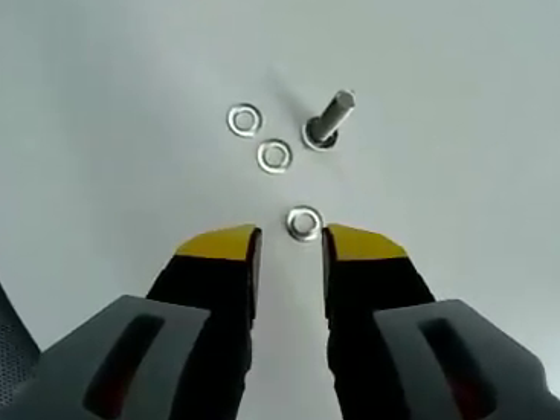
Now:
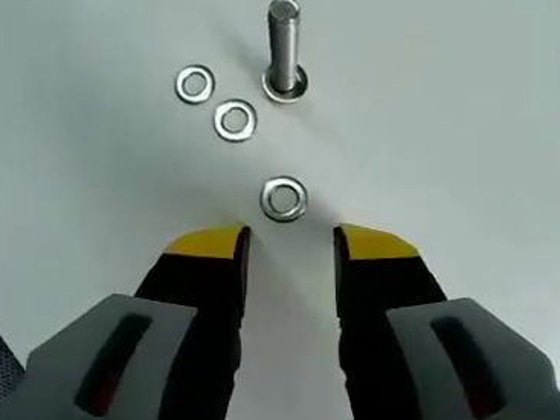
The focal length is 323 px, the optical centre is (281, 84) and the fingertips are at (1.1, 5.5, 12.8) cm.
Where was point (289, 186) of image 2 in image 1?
[310, 215]
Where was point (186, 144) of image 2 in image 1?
[228, 168]
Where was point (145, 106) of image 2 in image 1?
[197, 130]
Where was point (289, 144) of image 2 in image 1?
[316, 182]
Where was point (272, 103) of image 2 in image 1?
[307, 148]
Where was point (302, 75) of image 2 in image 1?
[335, 132]
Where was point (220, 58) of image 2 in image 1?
[269, 103]
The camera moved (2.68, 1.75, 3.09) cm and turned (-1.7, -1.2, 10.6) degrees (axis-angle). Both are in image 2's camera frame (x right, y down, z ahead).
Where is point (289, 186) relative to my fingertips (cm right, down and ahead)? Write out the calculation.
In image 1: (310, 215)
Lens distortion: too large to triangulate
Estimated depth ≈ 12.9 cm
Right of the camera = (x - centre x) × depth / focal length = (289 - 281) × 12.9 / 323 = 0.3 cm
Down from the camera = (y - centre y) × depth / focal length = (186 - 84) × 12.9 / 323 = 4.1 cm
Offset = (right, down, depth) - fingertips = (0.3, 4.1, 12.9) - (1.1, 5.5, 12.8) = (-0.8, -1.4, 0.1) cm
Is that point where the fingertips would close? maybe
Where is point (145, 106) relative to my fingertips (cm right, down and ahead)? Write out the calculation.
In image 1: (197, 130)
Lens distortion: too large to triangulate
Estimated depth ≈ 14.2 cm
Right of the camera ≈ -6.4 cm
Down from the camera ≈ 1.0 cm
Offset = (right, down, depth) - fingertips = (-6.4, 1.0, 14.2) - (1.1, 5.5, 12.8) = (-7.5, -4.5, 1.4) cm
Is that point where the fingertips would close? no
